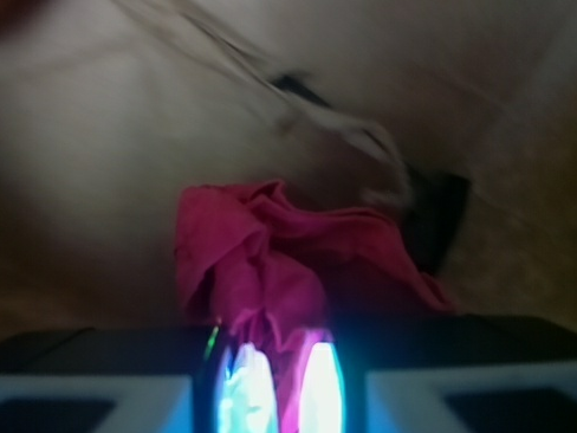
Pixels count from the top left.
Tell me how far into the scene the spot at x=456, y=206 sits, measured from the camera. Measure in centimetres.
10.4 centimetres
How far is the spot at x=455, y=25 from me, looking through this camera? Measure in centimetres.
8.8 centimetres
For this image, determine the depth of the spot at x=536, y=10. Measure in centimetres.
8.8 centimetres
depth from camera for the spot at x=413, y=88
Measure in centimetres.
9.3 centimetres
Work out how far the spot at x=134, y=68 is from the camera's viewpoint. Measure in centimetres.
8.6 centimetres
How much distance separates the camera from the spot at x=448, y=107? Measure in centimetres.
9.6 centimetres
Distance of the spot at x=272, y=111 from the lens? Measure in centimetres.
8.5 centimetres
